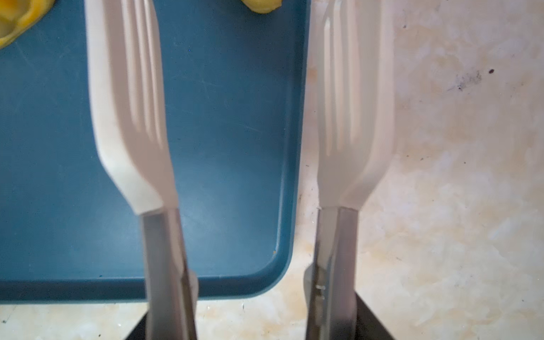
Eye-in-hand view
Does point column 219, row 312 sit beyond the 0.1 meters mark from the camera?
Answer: yes
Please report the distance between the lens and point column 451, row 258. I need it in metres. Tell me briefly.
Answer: Looks like 0.220 meters.
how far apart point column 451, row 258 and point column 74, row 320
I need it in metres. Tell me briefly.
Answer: Around 0.306 meters.
